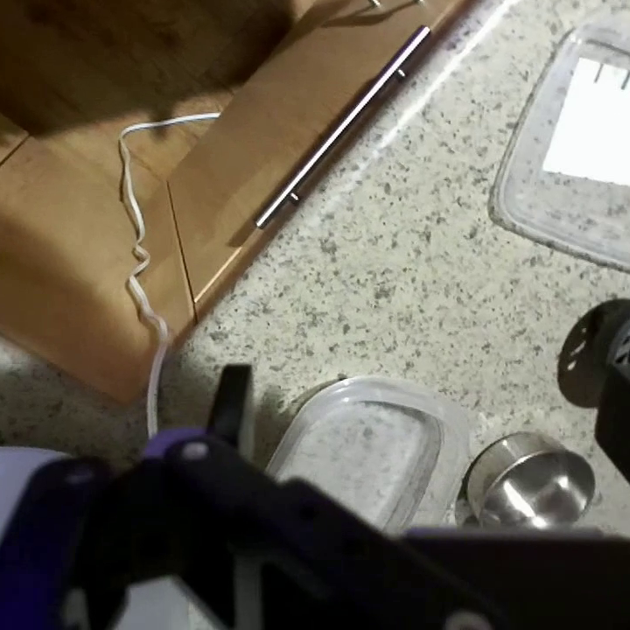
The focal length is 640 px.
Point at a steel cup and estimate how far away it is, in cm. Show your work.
Pixel: (532, 482)
Edges: (463, 481), (594, 478)
Size in pixels = √((594 - 463)² + (481 - 478)²) = 131 px
Actual size ≈ 11.4 cm
Depth = focal length × actual size / size in pixels = 640 × 11.4 / 131 = 55.7 cm
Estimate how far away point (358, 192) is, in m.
0.46
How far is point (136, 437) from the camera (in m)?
0.49
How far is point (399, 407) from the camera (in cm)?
53.8
